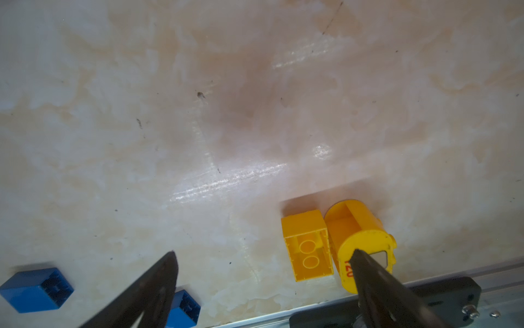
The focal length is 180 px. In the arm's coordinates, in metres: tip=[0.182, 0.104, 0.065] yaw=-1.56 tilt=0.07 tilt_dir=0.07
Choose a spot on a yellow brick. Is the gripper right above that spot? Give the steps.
Yellow brick: pixel (308, 246)
Where the gripper would land: (262, 195)
Gap right in the picture ~ 0.035 m
Gap up in the picture ~ -0.028 m
Picture right, in the arm's axes = (cos(yaw), sin(yaw)) = (cos(-1.56), sin(-1.56)) = (0.011, -1.000)
Picture up, in the arm's axes = (-sin(yaw), cos(yaw)) = (1.000, 0.011)
Move = gap right * picture right + gap up * picture up = 0.035 * (0.011, -1.000) + (-0.028) * (1.000, 0.011) = (-0.028, -0.035) m
Goal = tip + move = (0.182, 0.104) + (-0.028, -0.035) = (0.154, 0.069) m
Distance to move = sqrt((-0.028)**2 + (-0.035)**2) = 0.045 m
Lined up (within 0.02 m)? 0.045 >= 0.02, so no
